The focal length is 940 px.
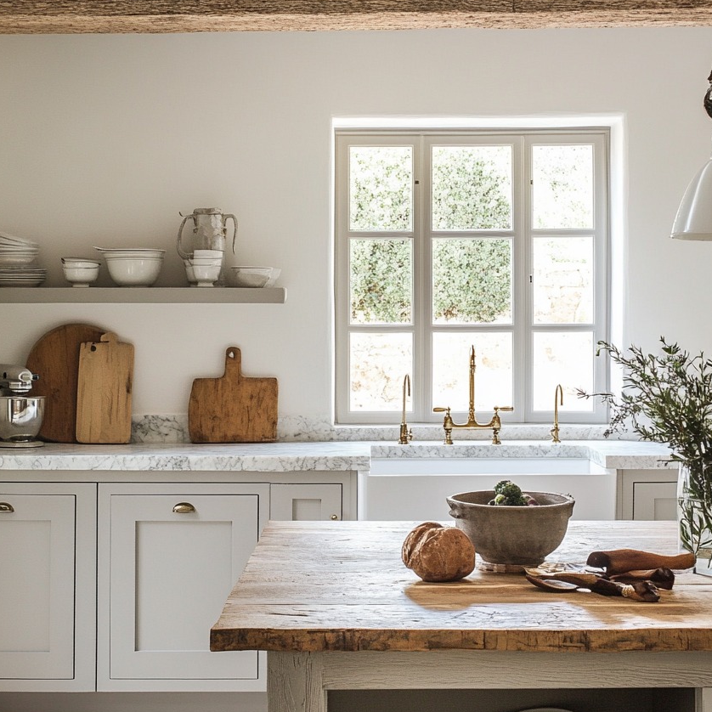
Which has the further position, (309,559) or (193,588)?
(193,588)

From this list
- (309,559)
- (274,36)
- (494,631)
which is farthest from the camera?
(274,36)

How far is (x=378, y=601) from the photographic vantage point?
1.69 meters

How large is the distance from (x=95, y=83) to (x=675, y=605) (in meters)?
3.34

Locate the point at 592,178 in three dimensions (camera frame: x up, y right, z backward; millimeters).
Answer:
(805, 1072, -4296)

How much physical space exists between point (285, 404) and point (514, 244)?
1.26m

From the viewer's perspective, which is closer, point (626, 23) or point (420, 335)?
point (626, 23)

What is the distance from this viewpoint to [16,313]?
4.05 metres

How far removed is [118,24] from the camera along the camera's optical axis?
11.3 ft

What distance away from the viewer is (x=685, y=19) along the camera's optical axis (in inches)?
135

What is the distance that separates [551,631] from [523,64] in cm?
312

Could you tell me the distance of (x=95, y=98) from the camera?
408 cm

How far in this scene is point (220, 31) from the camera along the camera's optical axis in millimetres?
3457

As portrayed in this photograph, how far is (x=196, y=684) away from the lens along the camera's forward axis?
11.2ft

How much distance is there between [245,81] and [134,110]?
489 mm

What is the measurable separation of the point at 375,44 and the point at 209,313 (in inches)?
53.5

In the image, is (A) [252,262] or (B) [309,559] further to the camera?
(A) [252,262]

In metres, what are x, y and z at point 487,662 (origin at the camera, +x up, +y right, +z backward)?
(-0.51, 0.22, -1.56)

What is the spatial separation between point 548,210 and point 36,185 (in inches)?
89.1

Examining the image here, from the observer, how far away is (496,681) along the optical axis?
1.56 metres

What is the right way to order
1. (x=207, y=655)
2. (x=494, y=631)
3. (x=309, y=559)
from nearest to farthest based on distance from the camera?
(x=494, y=631), (x=309, y=559), (x=207, y=655)

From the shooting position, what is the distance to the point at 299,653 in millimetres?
1554

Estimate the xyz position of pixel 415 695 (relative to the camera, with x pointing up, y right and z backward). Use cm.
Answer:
(-70, 12, -193)
